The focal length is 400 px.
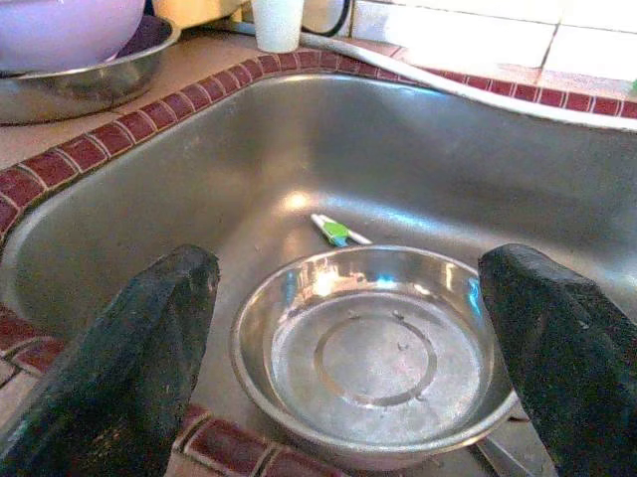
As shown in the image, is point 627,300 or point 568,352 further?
point 627,300

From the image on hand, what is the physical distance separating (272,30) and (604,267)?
1.155ft

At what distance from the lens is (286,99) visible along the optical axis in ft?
1.161

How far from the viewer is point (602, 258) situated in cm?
34.3

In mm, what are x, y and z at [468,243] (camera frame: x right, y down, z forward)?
(140, 11, 376)

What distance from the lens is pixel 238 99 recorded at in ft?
1.040

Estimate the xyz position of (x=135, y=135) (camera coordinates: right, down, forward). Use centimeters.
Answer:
(-10.8, -5.7, 23.4)

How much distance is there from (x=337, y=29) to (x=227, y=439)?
1.293ft

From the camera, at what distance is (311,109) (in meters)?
0.363

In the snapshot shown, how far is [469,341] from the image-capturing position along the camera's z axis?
0.792 feet

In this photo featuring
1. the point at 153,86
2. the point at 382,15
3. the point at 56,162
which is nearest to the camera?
the point at 56,162

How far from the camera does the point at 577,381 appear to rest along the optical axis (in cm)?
6.5

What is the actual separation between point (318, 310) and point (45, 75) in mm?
202

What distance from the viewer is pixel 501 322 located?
0.091 metres

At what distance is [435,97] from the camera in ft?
1.095

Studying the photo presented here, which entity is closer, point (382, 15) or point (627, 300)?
point (627, 300)

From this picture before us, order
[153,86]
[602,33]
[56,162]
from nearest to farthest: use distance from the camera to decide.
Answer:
[56,162] < [153,86] < [602,33]

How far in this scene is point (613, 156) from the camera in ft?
0.994

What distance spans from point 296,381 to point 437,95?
250 millimetres

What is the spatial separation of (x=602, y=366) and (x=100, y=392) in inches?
2.86

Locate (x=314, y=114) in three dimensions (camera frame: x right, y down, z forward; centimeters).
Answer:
(-0.5, -10.7, 36.5)

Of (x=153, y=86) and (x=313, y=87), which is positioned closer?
(x=153, y=86)

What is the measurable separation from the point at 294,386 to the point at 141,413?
17.8 cm
